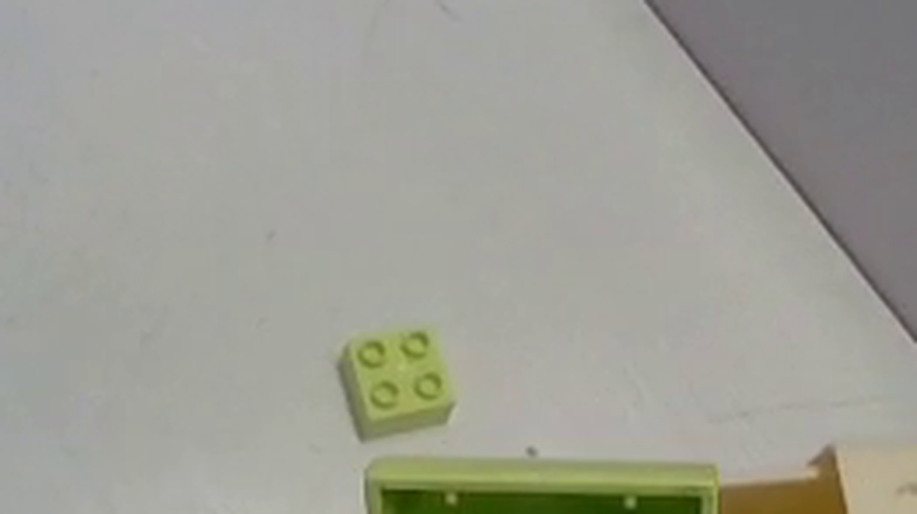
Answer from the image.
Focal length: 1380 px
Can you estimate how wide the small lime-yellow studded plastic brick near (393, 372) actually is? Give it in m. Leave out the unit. 0.036
